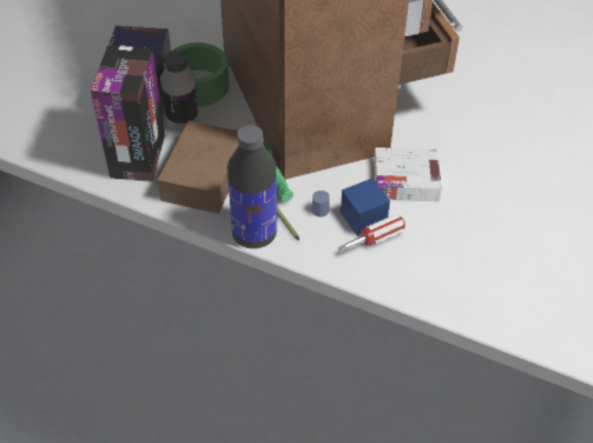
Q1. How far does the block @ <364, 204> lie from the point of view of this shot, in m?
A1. 1.14

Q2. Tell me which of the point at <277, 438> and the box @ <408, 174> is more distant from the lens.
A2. point at <277, 438>

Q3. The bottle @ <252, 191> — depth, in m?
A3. 1.07

